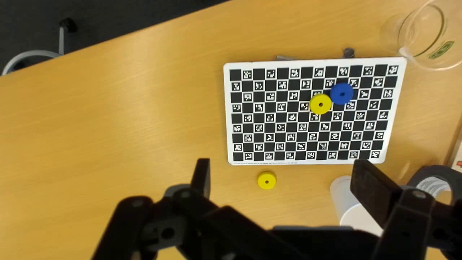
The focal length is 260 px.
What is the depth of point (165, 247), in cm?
11.5
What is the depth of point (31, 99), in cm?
50.9
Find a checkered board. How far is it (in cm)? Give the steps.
Pixel: (278, 134)
Edges: (226, 115), (395, 109)
Size in the image = sqrt((395 - 226)^2 + (115 - 109)^2) = 169 px
Real size ≈ 30.0 cm
Distance from the camera = focal length * real size / size in the image = 260 * 30.0 / 169 = 46.2 cm
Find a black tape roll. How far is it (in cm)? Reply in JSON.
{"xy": [440, 172], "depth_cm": 47.0}
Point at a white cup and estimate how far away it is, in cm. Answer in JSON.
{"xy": [353, 217], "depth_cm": 49.0}
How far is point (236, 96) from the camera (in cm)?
47.1
